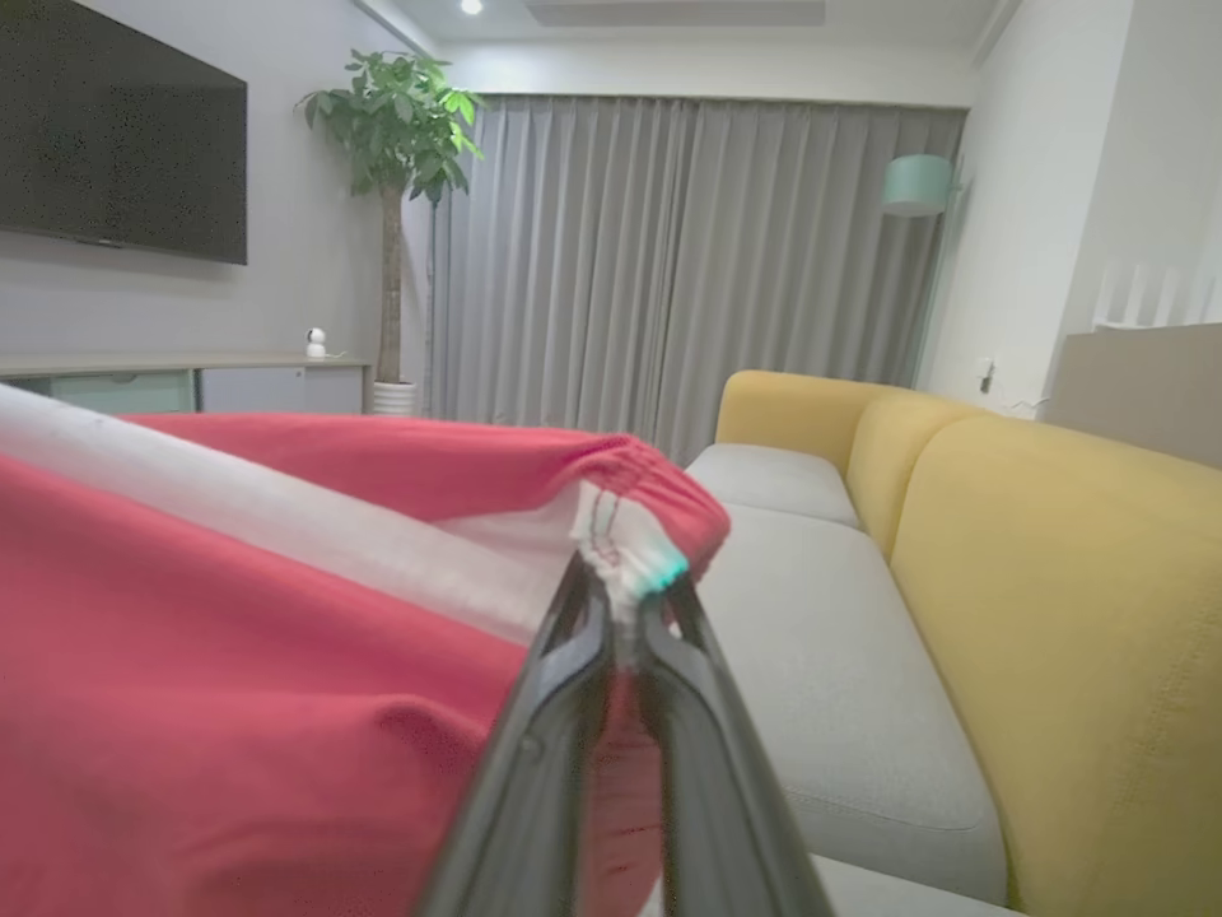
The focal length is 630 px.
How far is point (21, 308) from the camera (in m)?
1.916
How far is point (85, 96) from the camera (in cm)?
188.2
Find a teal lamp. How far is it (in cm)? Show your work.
Location: (917, 184)
Endpoints: (882, 185), (952, 185)
Size in the image = 952 - 882 = 70 px
True size ~ 29.7 cm
Depth = focal length * true size / size in the image = 630 * 29.7 / 70 = 267.3 cm
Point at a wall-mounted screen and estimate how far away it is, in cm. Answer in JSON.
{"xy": [54, 127], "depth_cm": 181.6}
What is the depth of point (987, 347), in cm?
219.4
